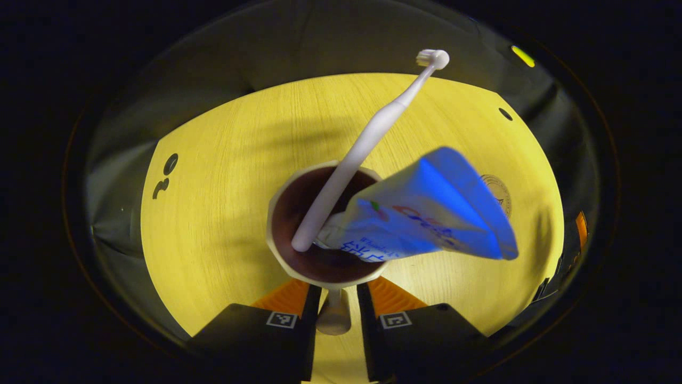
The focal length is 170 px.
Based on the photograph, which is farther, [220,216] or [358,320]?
[220,216]

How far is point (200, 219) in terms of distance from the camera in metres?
0.184

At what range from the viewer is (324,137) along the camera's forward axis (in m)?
0.218

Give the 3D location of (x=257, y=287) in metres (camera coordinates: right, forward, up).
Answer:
(-0.098, 0.159, -0.122)

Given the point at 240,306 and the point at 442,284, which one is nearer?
the point at 240,306

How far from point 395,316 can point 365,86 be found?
358mm

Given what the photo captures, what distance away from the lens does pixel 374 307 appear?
0.075m

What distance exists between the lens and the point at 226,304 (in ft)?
0.481

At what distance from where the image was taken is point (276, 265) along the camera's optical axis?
169 mm

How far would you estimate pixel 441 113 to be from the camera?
0.763ft

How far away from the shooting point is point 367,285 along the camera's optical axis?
3.95 inches

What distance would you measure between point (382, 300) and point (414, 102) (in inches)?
12.62

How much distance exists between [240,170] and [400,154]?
21.8 cm

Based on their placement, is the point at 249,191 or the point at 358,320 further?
the point at 249,191

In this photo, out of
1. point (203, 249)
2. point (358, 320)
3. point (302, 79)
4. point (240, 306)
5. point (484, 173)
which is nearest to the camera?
point (240, 306)

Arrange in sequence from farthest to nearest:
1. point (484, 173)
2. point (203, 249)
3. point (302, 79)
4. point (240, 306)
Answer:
point (302, 79), point (484, 173), point (203, 249), point (240, 306)

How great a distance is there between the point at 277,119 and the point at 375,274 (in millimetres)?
266

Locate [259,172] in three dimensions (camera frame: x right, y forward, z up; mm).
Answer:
(-105, 204, 37)

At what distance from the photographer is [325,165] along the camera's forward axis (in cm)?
9.9

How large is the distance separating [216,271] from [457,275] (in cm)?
31.5

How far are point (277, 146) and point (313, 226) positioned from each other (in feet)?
0.552

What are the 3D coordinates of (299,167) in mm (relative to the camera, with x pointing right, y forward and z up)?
(-50, 205, 42)

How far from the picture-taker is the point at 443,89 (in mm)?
259
